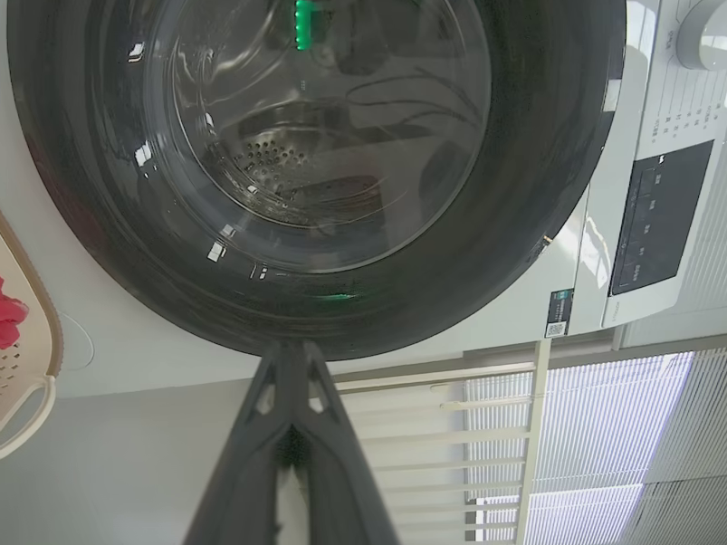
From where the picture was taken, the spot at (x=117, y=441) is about 72 cm away.
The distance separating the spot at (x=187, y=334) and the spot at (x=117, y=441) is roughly 39 cm.
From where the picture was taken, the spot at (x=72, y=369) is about 52 cm away.
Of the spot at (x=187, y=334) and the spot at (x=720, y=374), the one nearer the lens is the spot at (x=187, y=334).
